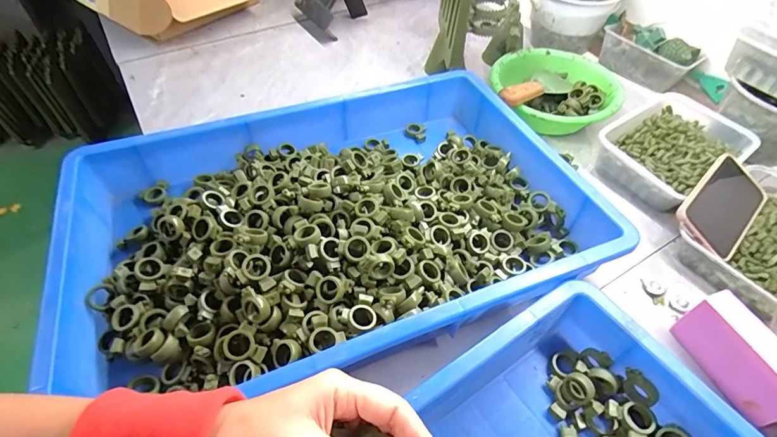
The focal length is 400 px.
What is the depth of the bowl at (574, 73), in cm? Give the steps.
Edges: (491, 88), (623, 88)
Actual size ≈ 21.9 cm
Apparent size = 623 − 491 = 132 px
Depth = focal length × actual size ÷ apparent size = 400 × 21.9 ÷ 132 = 66.4 cm
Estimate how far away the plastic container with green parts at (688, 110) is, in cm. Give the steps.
Edges: (595, 166), (760, 142)
Actual size ≈ 24.8 cm
Apparent size = √((760 − 595)² + (166 − 142)²) = 167 px
Depth = focal length × actual size ÷ apparent size = 400 × 24.8 ÷ 167 = 59.4 cm
